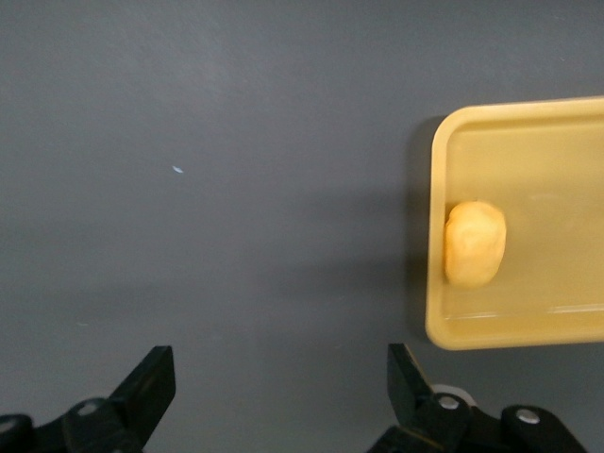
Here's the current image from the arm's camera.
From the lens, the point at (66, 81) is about 36 centimeters away.
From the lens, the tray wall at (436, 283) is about 39 centimeters away.
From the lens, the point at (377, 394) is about 47 centimeters away.
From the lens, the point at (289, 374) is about 46 centimeters away.
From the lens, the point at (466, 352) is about 45 centimeters away.
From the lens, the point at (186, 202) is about 39 centimeters away.
